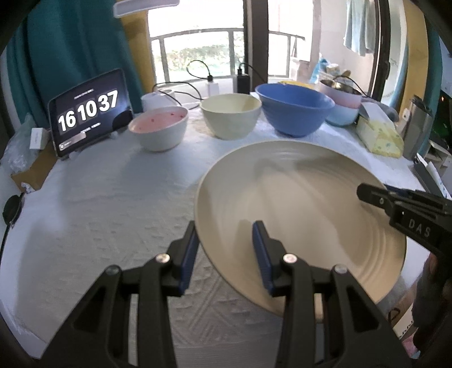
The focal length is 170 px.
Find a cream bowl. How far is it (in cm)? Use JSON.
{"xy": [230, 113], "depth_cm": 26.6}
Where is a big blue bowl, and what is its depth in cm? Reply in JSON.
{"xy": [293, 109], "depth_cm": 25.2}
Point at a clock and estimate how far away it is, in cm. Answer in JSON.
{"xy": [87, 110], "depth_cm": 31.6}
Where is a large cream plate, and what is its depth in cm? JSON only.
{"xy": [305, 214], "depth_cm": 15.7}
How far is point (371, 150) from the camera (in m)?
0.276
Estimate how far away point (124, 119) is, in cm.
37.1
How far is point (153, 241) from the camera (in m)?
0.181
